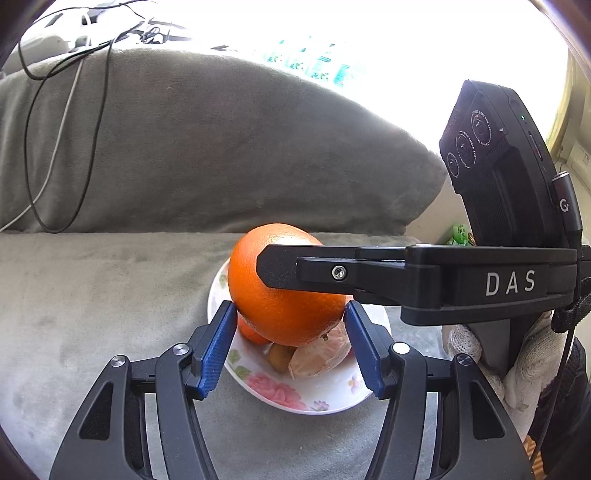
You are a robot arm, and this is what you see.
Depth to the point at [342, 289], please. Around 73 mm.
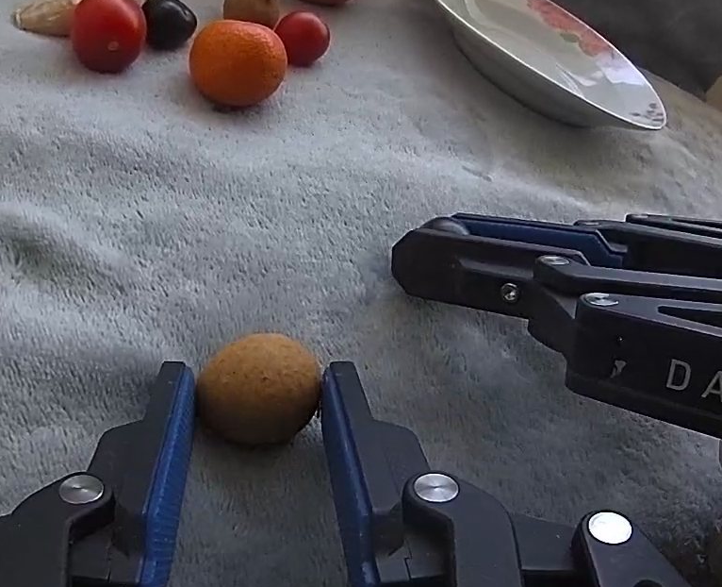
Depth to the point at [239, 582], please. Around 102 mm.
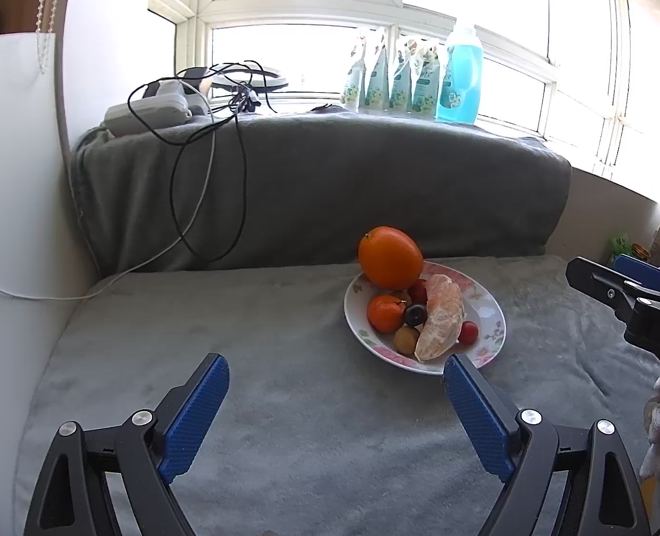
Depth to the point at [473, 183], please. Around 389 mm.
